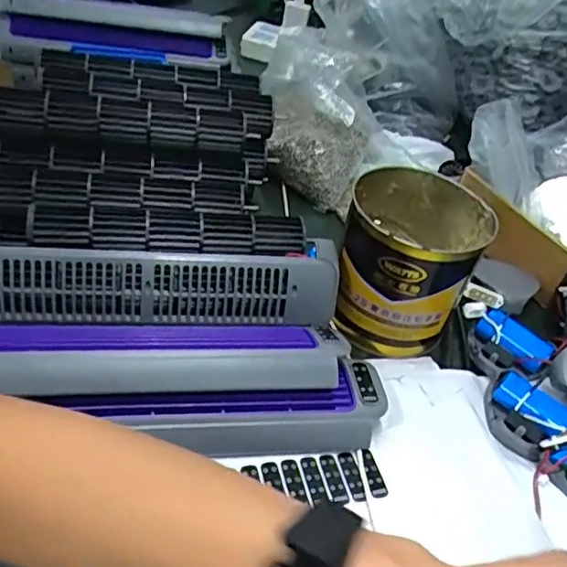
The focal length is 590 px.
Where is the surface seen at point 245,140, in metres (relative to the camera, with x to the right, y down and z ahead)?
(-0.035, -0.131, 0.539)

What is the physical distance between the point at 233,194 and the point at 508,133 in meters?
0.298

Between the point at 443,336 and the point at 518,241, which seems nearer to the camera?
the point at 443,336

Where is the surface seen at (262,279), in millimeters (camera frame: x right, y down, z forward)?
(-16, -3, 463)

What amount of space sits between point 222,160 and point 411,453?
0.976 ft

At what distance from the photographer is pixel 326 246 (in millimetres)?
483

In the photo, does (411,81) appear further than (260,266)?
Yes

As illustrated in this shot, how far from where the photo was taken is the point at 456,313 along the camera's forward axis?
541 mm

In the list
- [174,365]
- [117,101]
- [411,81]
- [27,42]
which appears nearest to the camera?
[174,365]

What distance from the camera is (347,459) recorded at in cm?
43.3

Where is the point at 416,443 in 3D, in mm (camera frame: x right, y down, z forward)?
(99, 119, 440)

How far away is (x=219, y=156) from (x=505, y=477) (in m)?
0.351

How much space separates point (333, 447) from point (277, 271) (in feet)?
0.460

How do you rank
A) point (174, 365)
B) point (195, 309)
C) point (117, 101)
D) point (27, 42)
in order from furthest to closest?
point (27, 42)
point (117, 101)
point (195, 309)
point (174, 365)

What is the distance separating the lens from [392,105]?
774 mm

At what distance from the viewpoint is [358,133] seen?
657mm

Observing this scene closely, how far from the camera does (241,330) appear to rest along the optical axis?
472 mm

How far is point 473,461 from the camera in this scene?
16.40 inches

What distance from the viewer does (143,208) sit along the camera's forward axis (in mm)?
479

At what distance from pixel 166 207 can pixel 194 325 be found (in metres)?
0.102

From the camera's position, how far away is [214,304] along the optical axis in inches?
18.28

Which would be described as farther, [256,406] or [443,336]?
[443,336]

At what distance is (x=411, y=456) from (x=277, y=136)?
37.0 centimetres
